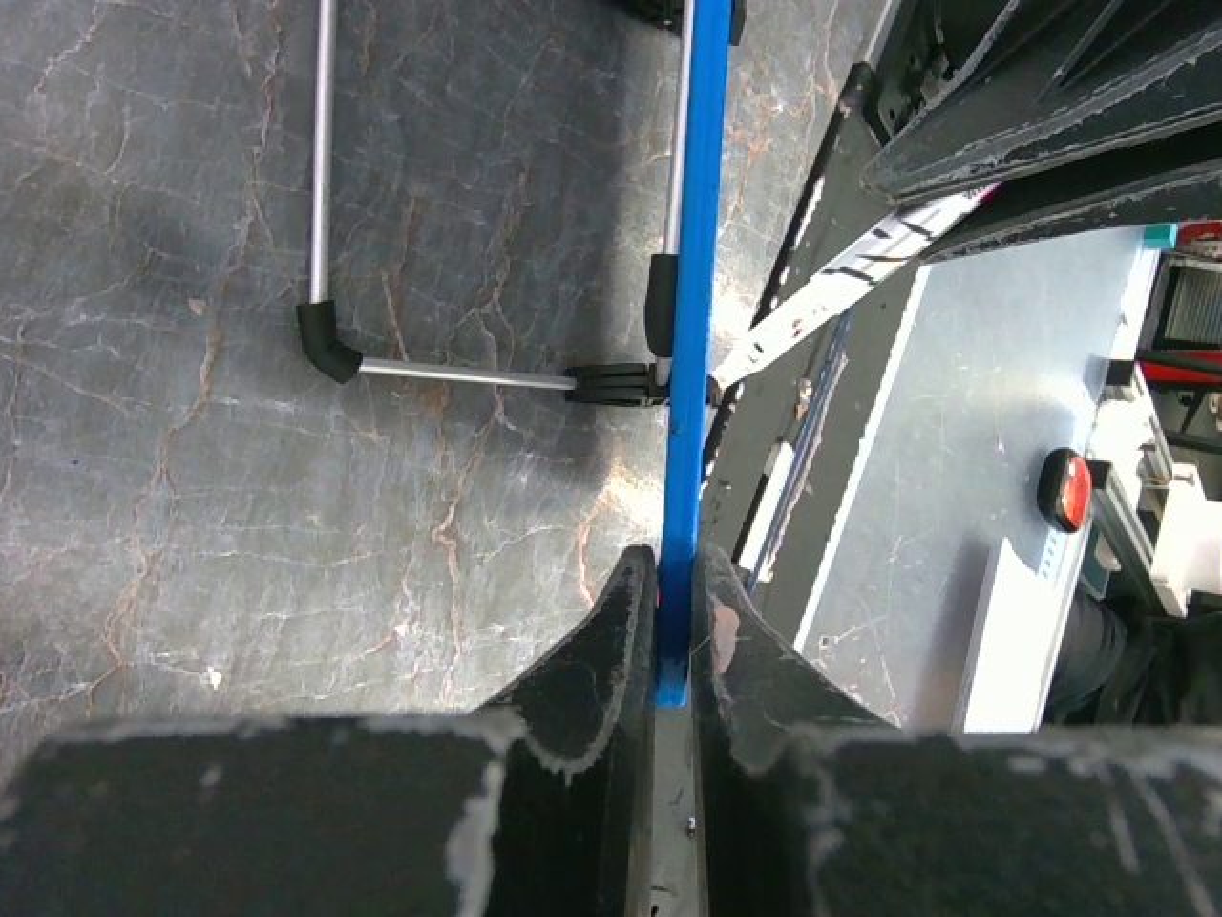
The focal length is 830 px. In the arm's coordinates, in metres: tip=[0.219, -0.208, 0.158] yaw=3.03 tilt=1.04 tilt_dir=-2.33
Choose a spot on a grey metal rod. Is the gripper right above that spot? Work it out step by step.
Grey metal rod: at (377, 367)
Spot straight below the gripper: (325, 480)
Gap right in the image ≈ 0.018 m
Gap up in the image ≈ 0.034 m
Image right, in the arm's axes = (cos(yaw), sin(yaw)) = (cos(3.03), sin(3.03)) = (-0.994, 0.111)
Image up, in the arm's axes = (-sin(yaw), cos(yaw)) = (-0.111, -0.994)
Move = gap right × image right + gap up × image up = 0.018 × (-0.994, 0.111) + 0.034 × (-0.111, -0.994) = (-0.022, -0.032) m
Target = tip + move = (0.219, -0.208) + (-0.022, -0.032) = (0.197, -0.240) m
Length of the move = √((-0.022)² + (-0.032)²) = 0.039 m
Lined up (within 0.02 m)? 0.039 ≥ 0.02, so no
